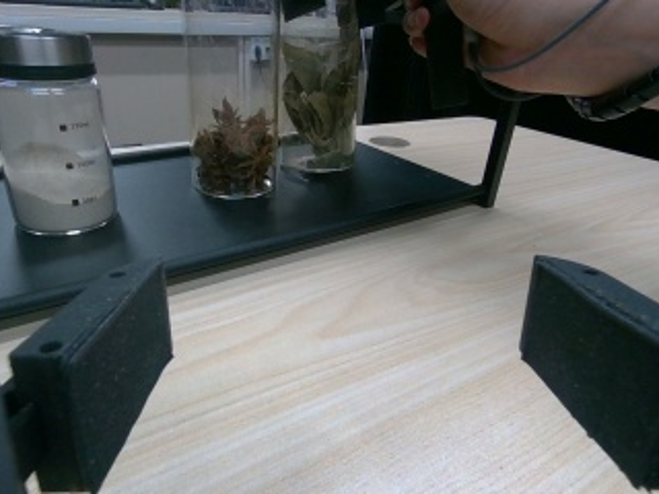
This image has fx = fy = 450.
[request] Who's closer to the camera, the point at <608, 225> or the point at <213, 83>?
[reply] The point at <213, 83> is closest.
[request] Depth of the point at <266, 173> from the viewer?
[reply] It's about 32.6 centimetres away.
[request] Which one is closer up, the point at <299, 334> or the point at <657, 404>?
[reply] The point at <657, 404> sits closer.
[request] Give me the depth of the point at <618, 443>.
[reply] I'd say 7.7 centimetres.
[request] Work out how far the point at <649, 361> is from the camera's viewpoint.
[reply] 7.0 centimetres.
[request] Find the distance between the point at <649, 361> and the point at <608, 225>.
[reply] Close to 32.7 centimetres.
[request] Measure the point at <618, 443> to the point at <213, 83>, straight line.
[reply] The distance is about 27.8 centimetres.
